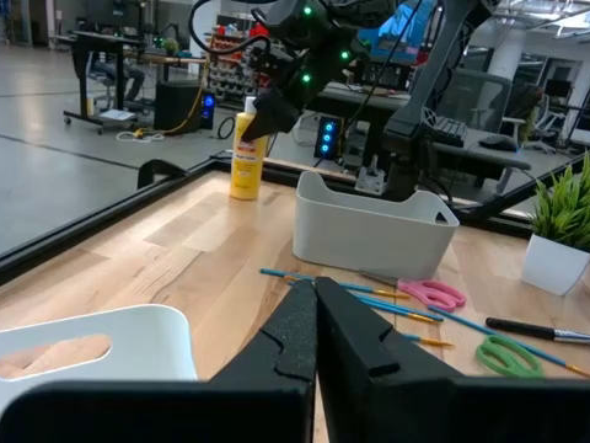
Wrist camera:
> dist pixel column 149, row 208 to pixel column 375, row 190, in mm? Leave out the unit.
429
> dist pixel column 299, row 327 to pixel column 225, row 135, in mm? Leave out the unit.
5114
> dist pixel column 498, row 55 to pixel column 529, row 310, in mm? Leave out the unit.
4473
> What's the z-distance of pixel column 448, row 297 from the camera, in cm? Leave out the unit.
47.5
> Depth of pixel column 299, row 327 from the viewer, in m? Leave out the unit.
0.075
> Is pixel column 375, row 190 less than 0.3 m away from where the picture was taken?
No.
